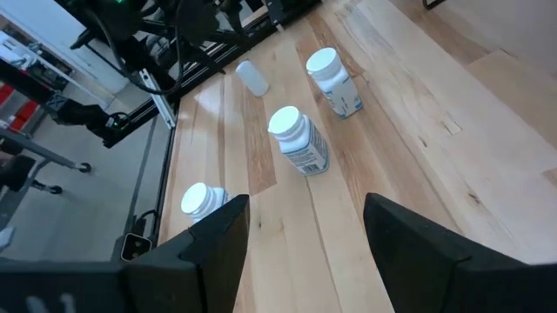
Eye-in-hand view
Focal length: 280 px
Jaw opening for the chunky white bottle at [325, 69]? Use centimeters. Answer in JSON.
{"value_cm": 3.6}

What is the distance between the camera and the small white-capped bottle at [204, 198]? Use centimeters. Answer in JSON.
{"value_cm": 32.3}

I want to know how far the chunky white bottle at [325, 69] is from the camera. Use centimeters. Answer in JSON.
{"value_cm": 33.2}

